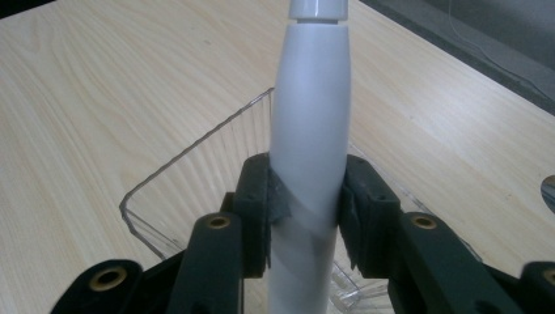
what is distance of the white tube located at column 309, row 118 to the camera
[centimetres] Format: JSON

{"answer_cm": 8.2}

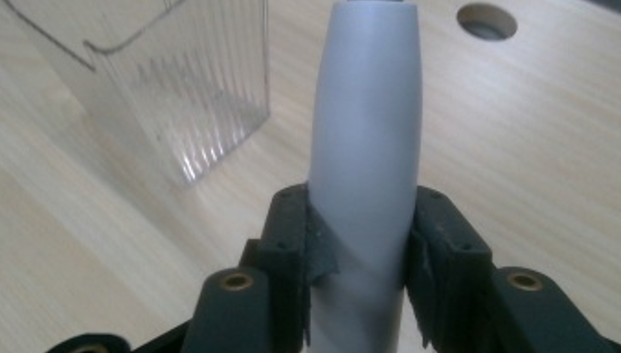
what is distance of the toothbrush located at column 362, row 170 to the camera
[centimetres] Format: JSON

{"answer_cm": 8.3}

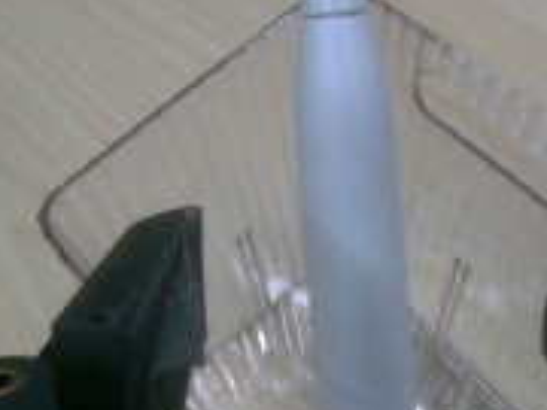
what is distance of the white electric toothbrush located at column 354, row 287 to the camera
[centimetres] Format: JSON

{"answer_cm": 12.2}

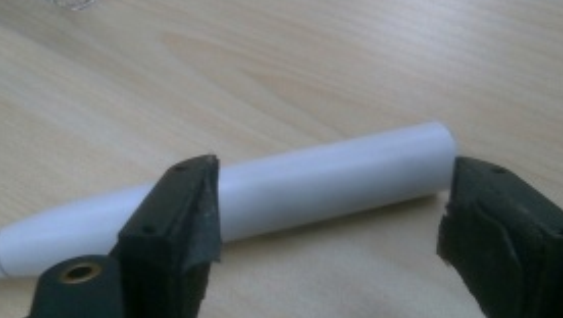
what is distance of the handle located at column 321, row 182 to the camera
[centimetres] Format: JSON

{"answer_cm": 14.7}

